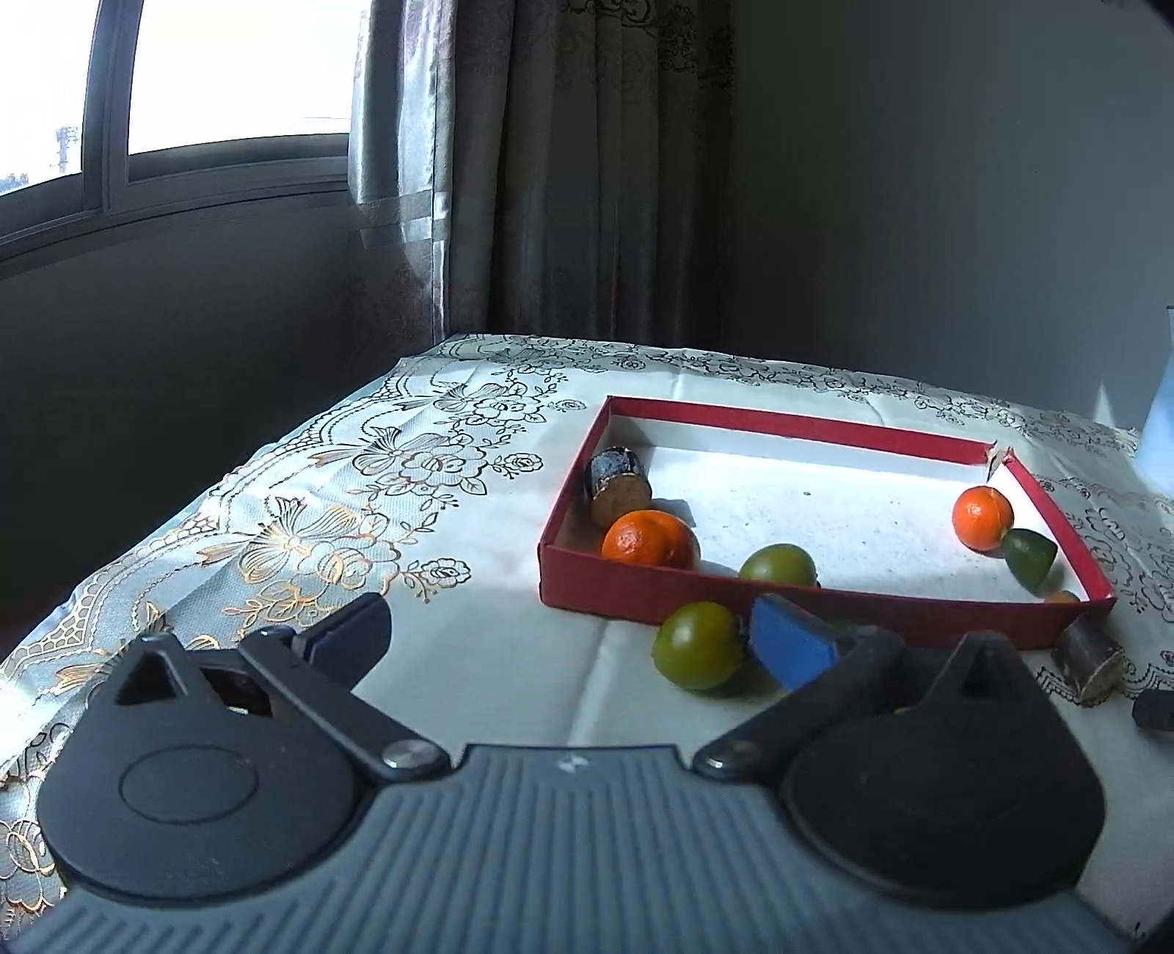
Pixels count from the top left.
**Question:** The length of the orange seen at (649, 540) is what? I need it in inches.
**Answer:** approximately 1.5 in

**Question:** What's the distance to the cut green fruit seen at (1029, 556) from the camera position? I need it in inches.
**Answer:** approximately 8.9 in

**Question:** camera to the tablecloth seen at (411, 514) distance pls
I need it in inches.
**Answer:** approximately 11.8 in

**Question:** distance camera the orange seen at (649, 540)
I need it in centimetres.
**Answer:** approximately 22.4 cm

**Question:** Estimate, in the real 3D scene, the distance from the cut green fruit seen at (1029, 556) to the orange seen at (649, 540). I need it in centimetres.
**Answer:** approximately 22.9 cm

